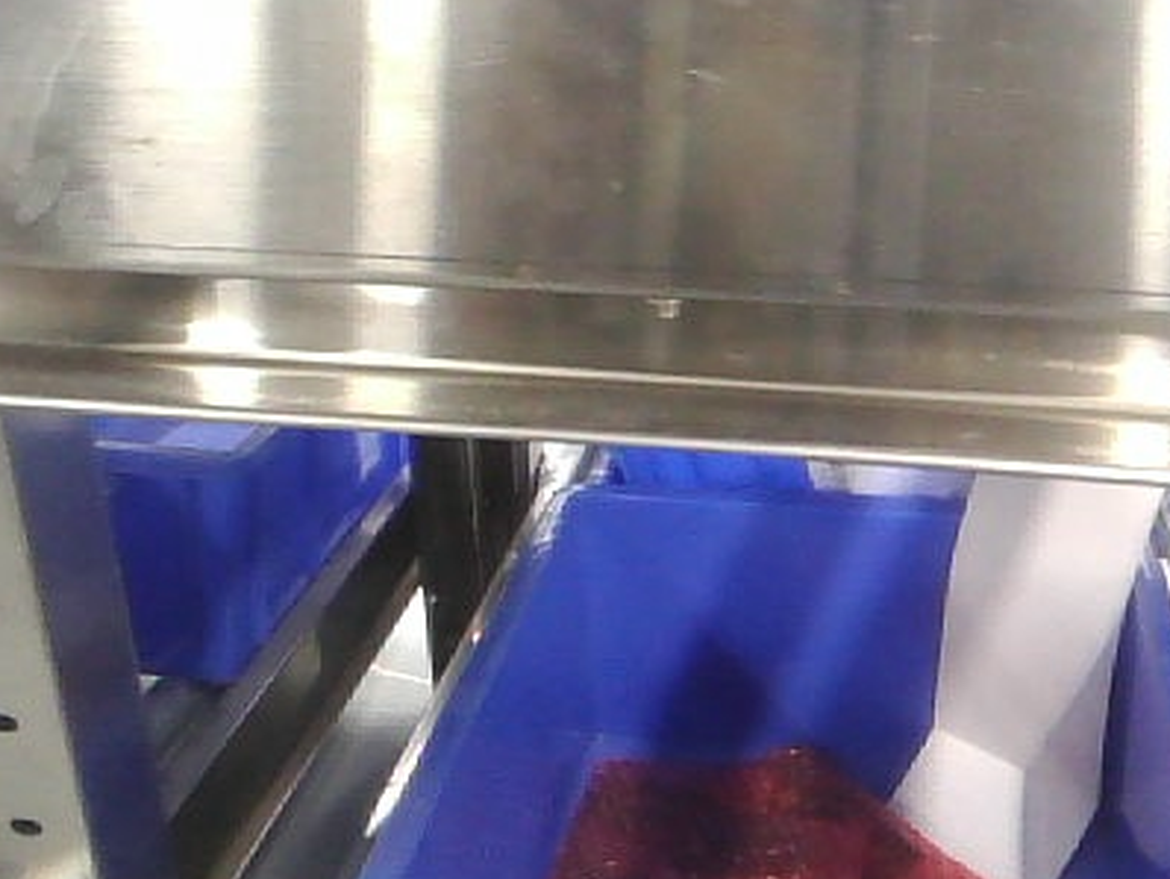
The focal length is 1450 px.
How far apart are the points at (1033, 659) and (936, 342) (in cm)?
59.8
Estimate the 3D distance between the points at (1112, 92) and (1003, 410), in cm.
7.6
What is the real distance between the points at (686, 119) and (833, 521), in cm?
65.0
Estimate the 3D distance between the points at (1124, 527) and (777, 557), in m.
0.204
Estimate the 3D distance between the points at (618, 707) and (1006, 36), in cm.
76.5
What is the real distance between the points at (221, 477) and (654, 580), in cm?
29.1
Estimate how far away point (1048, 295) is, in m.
0.255
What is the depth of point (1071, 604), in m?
0.808
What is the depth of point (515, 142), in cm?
26.3
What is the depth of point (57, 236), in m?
0.280
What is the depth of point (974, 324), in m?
0.291
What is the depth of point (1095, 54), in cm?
24.3
